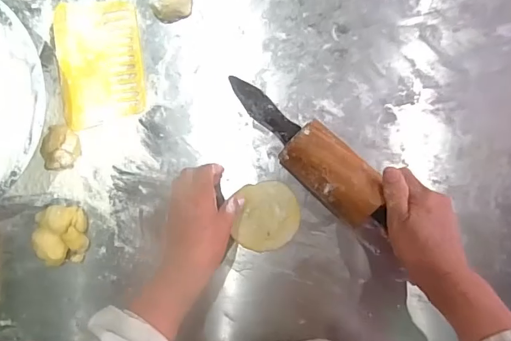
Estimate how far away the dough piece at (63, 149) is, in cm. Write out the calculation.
Edge pixels: (60, 123), (60, 170)
True span ≈ 6.2 cm
Apparent span = 170 − 123 = 47 px
Focal length ≈ 410 px
Depth = focal length × true span / apparent span = 410 × 6.2 / 47 = 54.1 cm
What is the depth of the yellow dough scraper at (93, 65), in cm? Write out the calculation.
Edge pixels: (97, 1), (97, 125)
True span ≈ 16.4 cm
Apparent span = 125 − 1 = 124 px
Depth = focal length × true span / apparent span = 410 × 16.4 / 124 = 54.2 cm
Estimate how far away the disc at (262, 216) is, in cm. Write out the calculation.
Edge pixels: (266, 181), (266, 251)
True span ≈ 8.9 cm
Apparent span = 251 − 181 = 70 px
Depth = focal length × true span / apparent span = 410 × 8.9 / 70 = 52.1 cm
